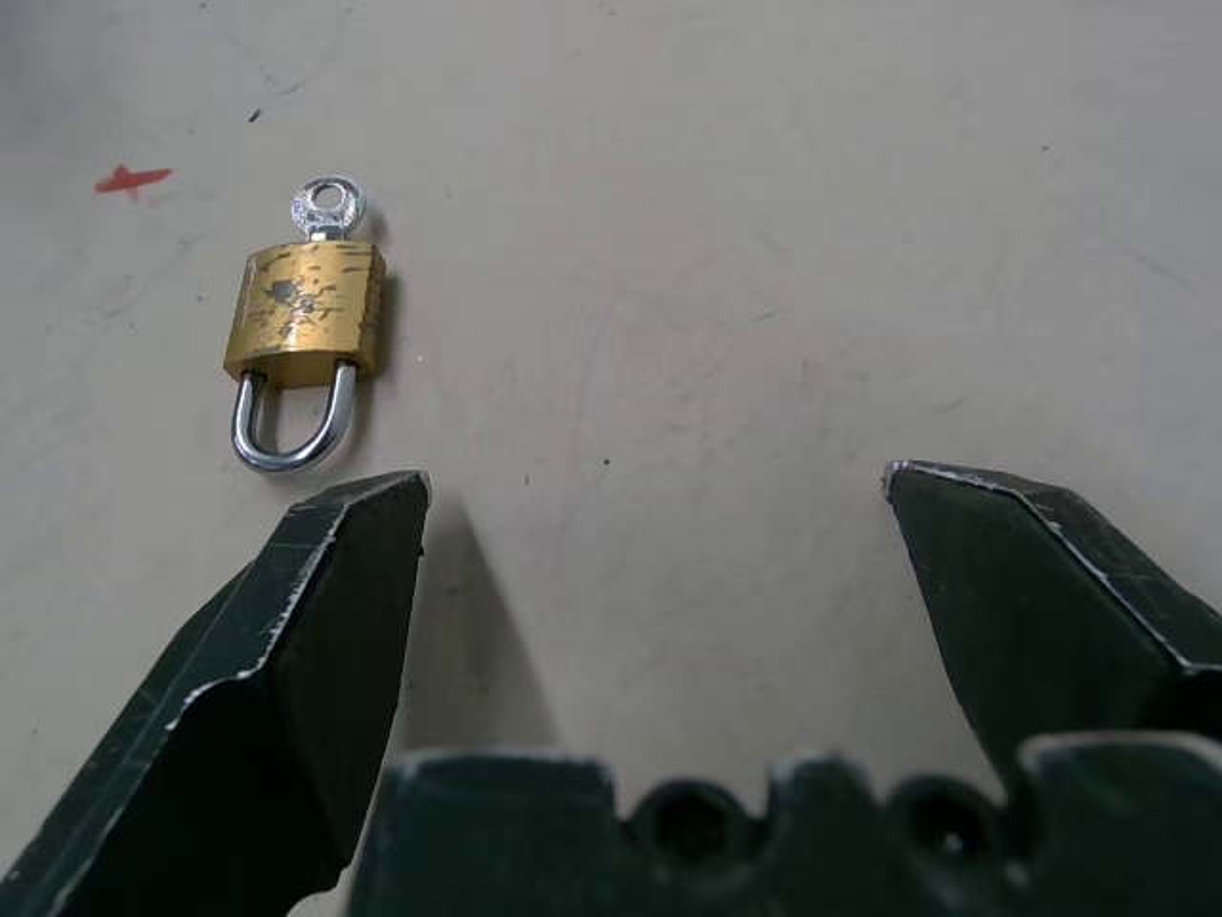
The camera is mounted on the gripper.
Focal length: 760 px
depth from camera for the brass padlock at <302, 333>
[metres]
Roughly 0.123 metres from the viewpoint.
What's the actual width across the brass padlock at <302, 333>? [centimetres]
I'd put it at 2.4 centimetres.
